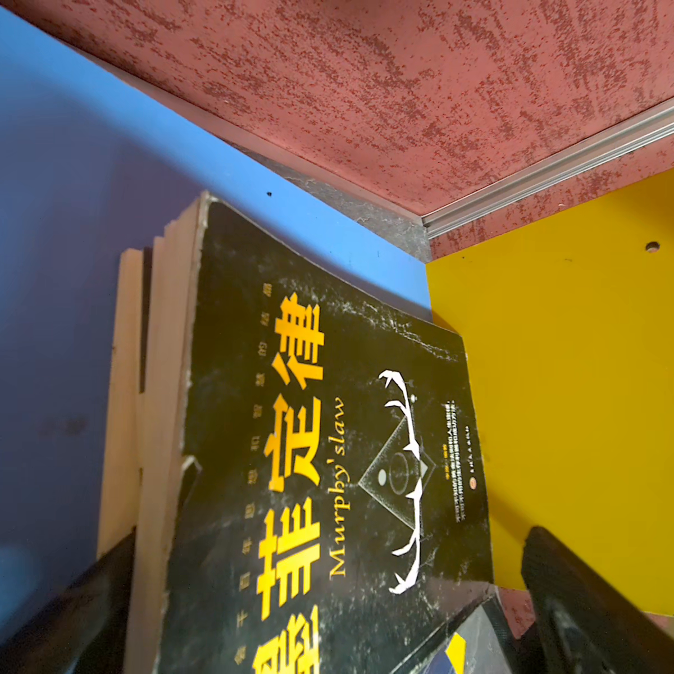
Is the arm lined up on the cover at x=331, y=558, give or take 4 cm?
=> Yes
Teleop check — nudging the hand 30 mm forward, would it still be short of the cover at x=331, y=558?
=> No
